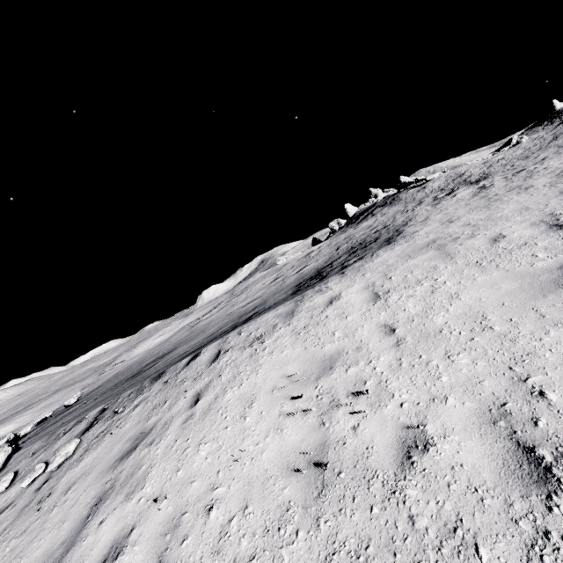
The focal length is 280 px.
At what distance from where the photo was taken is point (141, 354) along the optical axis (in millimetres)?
20312

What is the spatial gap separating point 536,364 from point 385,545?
269 centimetres

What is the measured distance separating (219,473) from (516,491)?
342 centimetres

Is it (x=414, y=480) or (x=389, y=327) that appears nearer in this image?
(x=414, y=480)

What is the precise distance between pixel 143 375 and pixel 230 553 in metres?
9.27

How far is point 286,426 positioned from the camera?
426 cm

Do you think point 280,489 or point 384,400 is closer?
point 280,489

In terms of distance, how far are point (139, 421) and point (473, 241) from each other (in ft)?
29.9

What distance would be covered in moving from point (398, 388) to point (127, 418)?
20.6ft

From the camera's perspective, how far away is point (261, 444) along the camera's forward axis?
4.13 meters

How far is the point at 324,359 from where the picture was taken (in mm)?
5293

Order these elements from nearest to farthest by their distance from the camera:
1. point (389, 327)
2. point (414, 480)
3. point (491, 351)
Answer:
point (414, 480)
point (491, 351)
point (389, 327)

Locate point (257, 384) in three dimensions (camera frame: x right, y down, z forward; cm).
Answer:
(-46, 198, 539)

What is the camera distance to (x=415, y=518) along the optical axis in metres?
2.62

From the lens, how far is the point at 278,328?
23.0 ft

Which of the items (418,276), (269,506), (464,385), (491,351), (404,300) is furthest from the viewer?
(418,276)

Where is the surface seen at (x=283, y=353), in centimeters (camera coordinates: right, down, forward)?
(5, 152, 598)

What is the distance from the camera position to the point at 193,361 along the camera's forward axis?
7566 millimetres

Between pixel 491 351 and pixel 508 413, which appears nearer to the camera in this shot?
pixel 508 413

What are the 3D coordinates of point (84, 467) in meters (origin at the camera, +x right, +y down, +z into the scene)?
(-4.14, 3.90, 5.91)

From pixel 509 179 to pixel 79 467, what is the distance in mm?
19970

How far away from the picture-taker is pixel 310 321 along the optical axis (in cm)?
672

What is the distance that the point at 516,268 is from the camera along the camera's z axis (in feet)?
17.2
